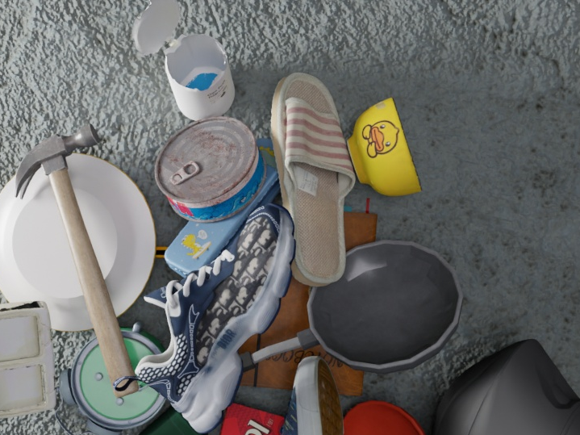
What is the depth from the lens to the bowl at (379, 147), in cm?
89.5
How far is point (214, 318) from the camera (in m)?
0.774
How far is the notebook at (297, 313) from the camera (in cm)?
94.9
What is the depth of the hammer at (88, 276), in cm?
90.2
